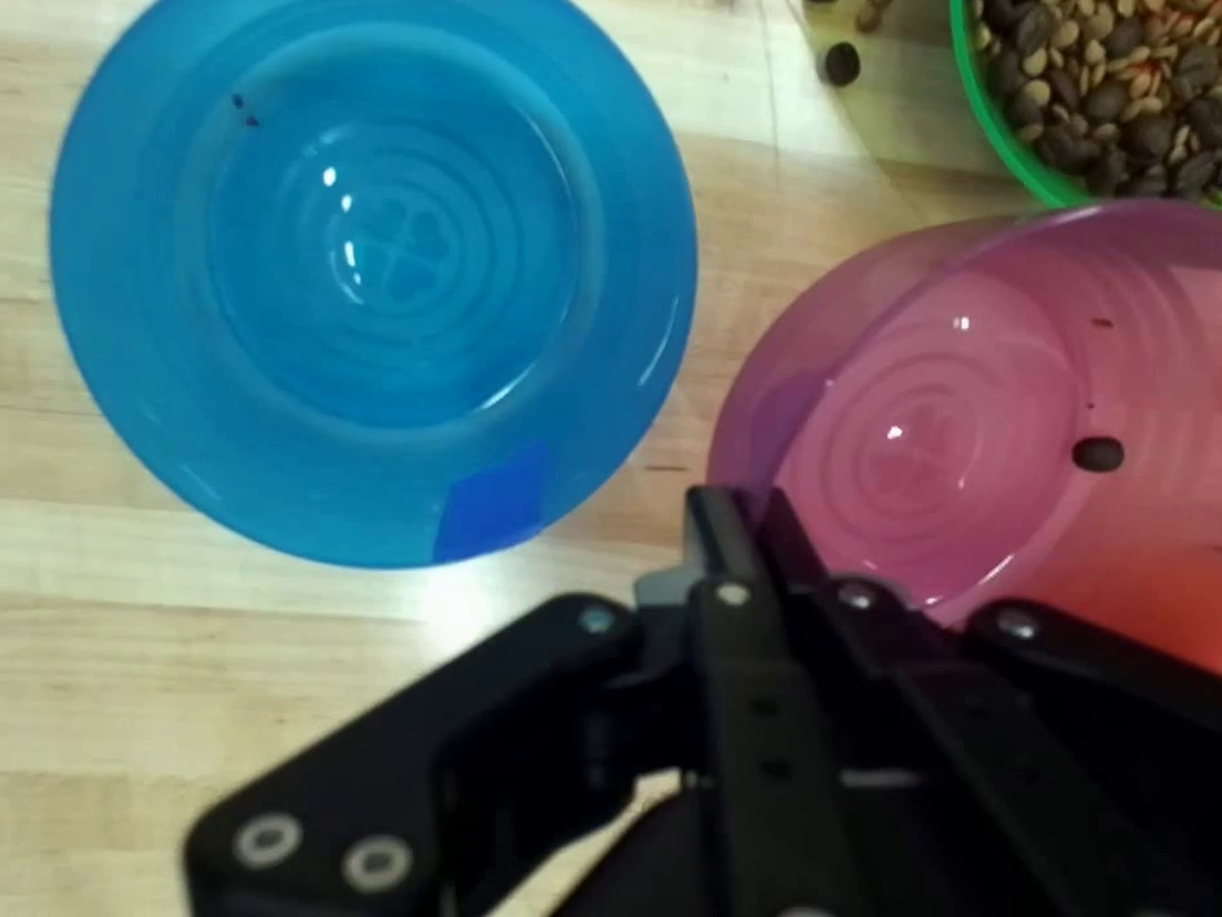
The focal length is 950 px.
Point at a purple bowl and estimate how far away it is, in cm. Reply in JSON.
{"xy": [920, 438], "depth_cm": 19.9}
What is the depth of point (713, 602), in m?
0.12
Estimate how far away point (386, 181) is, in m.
0.22
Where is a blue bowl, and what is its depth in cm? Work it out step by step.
Position in the image: (387, 256)
Edge pixels: (51, 275), (695, 275)
Apparent span = 695 − 51 = 644 px
Physical span ≈ 14.3 cm
Distance = focal length × physical span / apparent span = 950 × 14.3 / 644 = 21.1 cm
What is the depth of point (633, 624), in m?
0.12
